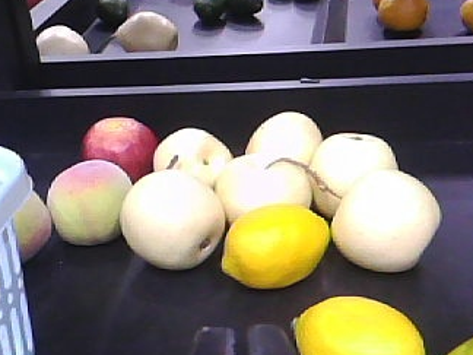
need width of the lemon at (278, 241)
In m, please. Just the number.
0.081

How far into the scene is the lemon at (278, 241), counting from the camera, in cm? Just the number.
54.8

